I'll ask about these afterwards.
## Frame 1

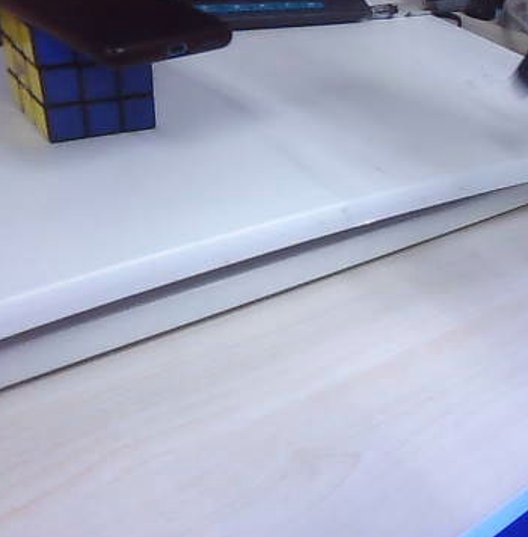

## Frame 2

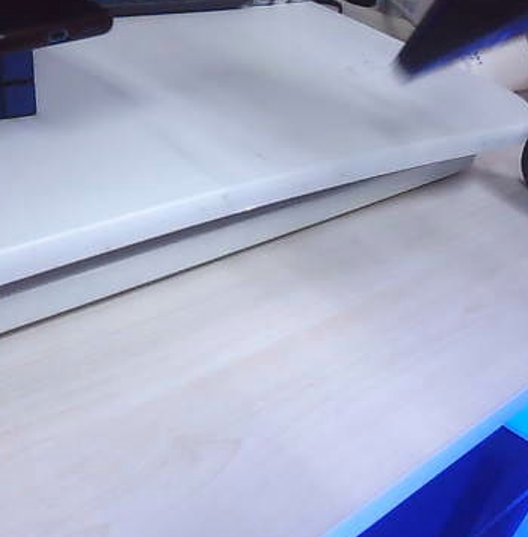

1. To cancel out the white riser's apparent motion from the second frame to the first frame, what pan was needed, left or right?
right
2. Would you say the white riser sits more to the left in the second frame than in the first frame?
yes
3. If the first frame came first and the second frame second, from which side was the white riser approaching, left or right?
right
